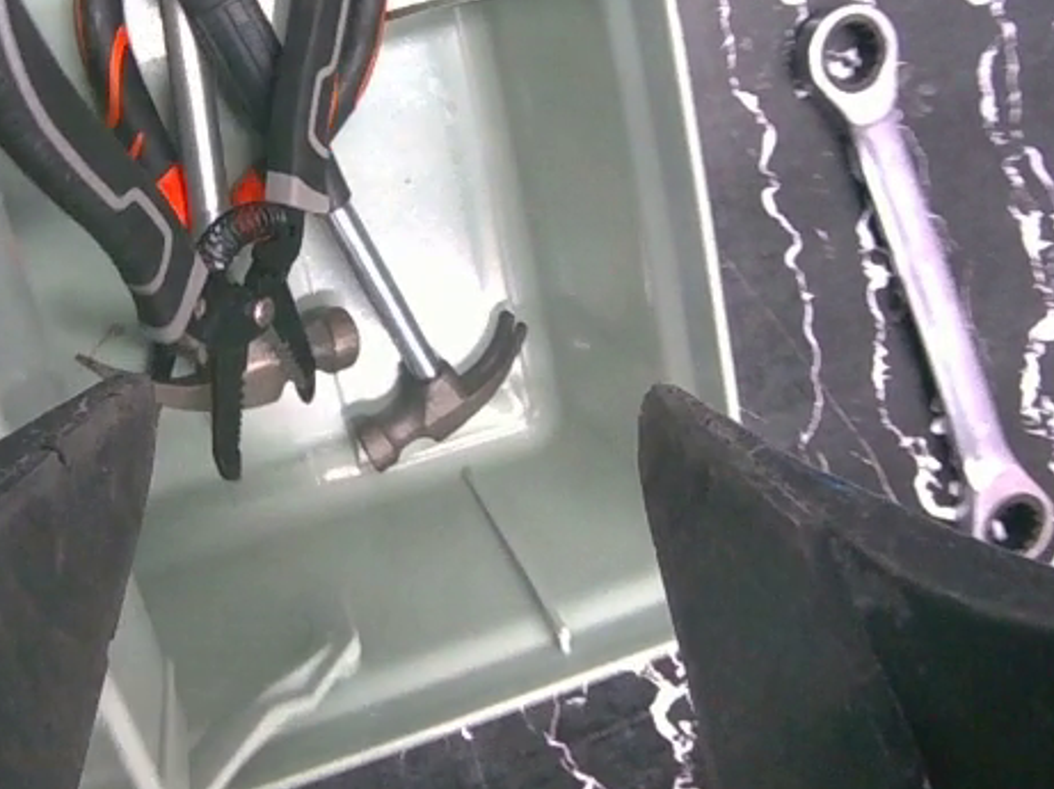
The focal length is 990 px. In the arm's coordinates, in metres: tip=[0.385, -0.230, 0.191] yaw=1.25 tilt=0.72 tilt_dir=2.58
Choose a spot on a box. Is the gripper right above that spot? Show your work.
Box: at (531, 184)
Where the gripper would land: (301, 261)
Error right in the image ~ 0.074 m
Error up in the image ~ 0.019 m
Image right, in the arm's axes = (cos(yaw), sin(yaw)) = (cos(1.25), sin(1.25)) = (0.315, 0.949)
Image up, in the arm's axes = (-sin(yaw), cos(yaw)) = (-0.949, 0.315)
Move = error right * image right + error up * image up = 0.074 * (0.315, 0.949) + 0.019 * (-0.949, 0.315) = (0.005, 0.076) m
New position = tip + move = (0.385, -0.230) + (0.005, 0.076) = (0.390, -0.154) m
Distance to move = sqrt(0.005**2 + 0.076**2) = 0.076 m
Lined up (within 0.02 m)? 0.076 >= 0.02, so no
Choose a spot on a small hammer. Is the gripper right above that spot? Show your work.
Small hammer: at (435, 389)
Where the gripper would land: (301, 261)
Error right in the image ~ 0.044 m
Error up in the image ~ -0.047 m
Image right, in the arm's axes = (cos(yaw), sin(yaw)) = (cos(1.25), sin(1.25)) = (0.315, 0.949)
Image up, in the arm's axes = (-sin(yaw), cos(yaw)) = (-0.949, 0.315)
Move = error right * image right + error up * image up = 0.044 * (0.315, 0.949) + (-0.047) * (-0.949, 0.315) = (0.058, 0.027) m
New position = tip + move = (0.385, -0.230) + (0.058, 0.027) = (0.443, -0.203) m
Distance to move = sqrt(0.058**2 + 0.027**2) = 0.064 m
Lined up (within 0.02 m)? 0.064 >= 0.02, so no
